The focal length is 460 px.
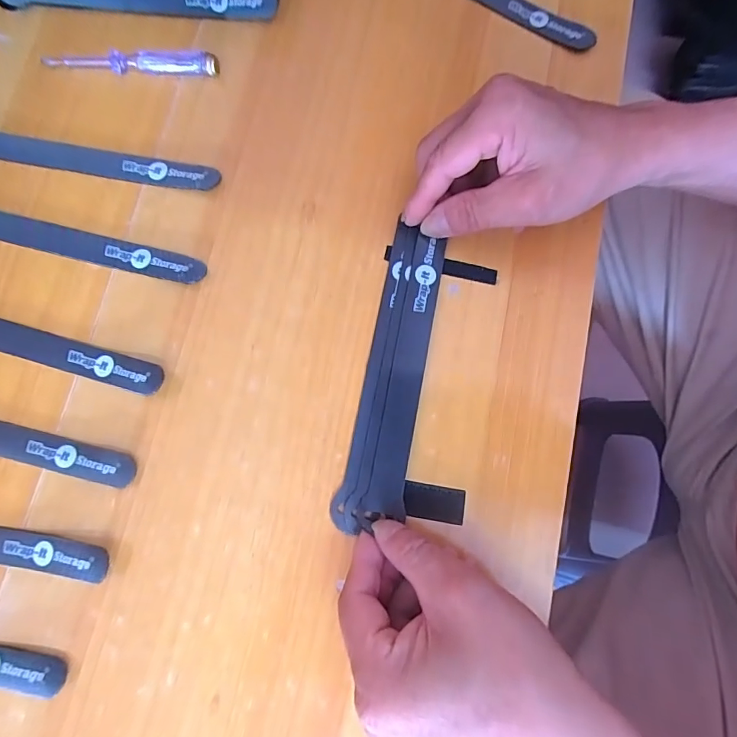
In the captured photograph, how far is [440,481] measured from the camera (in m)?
0.267

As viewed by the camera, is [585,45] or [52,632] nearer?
[52,632]

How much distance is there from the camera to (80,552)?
0.252 metres

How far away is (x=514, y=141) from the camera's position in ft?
0.767

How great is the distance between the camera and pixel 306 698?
24.5cm

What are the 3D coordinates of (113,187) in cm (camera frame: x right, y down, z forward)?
(-16.8, -12.0, 30.4)

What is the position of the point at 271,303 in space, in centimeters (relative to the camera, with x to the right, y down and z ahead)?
(-6.0, -4.0, 28.8)

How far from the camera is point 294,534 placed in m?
0.262

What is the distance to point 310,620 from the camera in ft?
0.830

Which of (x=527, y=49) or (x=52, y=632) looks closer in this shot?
(x=52, y=632)

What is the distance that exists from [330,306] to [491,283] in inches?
4.00

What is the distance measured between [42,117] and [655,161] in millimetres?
384

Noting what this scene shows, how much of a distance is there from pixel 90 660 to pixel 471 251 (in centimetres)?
32.0

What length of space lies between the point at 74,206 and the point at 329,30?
0.217m

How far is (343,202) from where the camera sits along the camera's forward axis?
0.302 meters

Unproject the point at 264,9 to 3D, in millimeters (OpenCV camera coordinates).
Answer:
(-72, -249, 321)

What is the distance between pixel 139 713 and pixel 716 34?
128.9cm

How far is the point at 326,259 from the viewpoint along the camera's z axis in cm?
29.5

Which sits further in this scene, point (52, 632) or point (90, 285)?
point (90, 285)

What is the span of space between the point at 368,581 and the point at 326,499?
2.17 inches

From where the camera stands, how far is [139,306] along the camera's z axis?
11.31 inches
